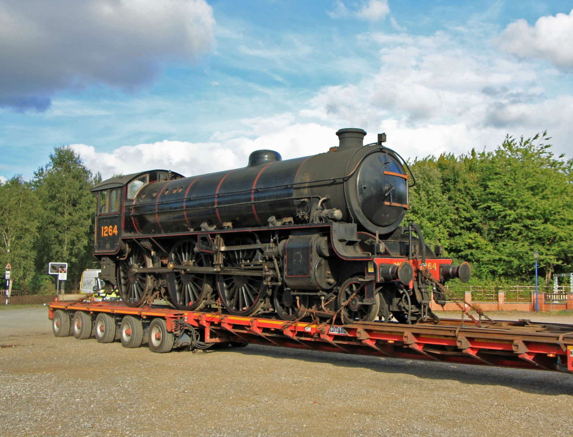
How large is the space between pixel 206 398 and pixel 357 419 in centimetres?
229

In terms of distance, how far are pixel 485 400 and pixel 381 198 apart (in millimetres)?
4410

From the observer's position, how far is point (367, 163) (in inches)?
405

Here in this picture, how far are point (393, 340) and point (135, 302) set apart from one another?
26.5ft

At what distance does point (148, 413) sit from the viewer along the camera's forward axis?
6781 millimetres

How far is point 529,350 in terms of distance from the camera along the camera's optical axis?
23.6 feet

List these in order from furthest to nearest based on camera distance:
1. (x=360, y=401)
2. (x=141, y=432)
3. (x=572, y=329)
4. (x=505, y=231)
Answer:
1. (x=505, y=231)
2. (x=572, y=329)
3. (x=360, y=401)
4. (x=141, y=432)

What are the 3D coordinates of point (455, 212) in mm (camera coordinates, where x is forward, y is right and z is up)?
(32438, 10280, 367)

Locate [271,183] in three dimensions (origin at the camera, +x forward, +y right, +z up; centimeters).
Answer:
(1123, -32, 74)

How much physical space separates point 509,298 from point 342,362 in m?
18.4

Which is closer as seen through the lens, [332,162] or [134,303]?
[332,162]

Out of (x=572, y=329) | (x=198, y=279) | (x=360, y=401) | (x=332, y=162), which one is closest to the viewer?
(x=360, y=401)

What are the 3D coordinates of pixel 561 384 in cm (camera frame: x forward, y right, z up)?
(827, 425, -256)

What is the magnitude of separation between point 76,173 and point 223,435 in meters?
39.1

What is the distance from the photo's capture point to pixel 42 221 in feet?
130

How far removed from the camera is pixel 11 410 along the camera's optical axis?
711cm

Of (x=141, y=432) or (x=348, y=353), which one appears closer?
(x=141, y=432)

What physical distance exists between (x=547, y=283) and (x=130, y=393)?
27.1 m

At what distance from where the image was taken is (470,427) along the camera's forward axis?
237 inches

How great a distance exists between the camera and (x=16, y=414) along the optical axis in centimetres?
692

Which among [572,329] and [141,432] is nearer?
[141,432]

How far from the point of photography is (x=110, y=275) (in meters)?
15.2

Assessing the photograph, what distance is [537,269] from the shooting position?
2920 cm
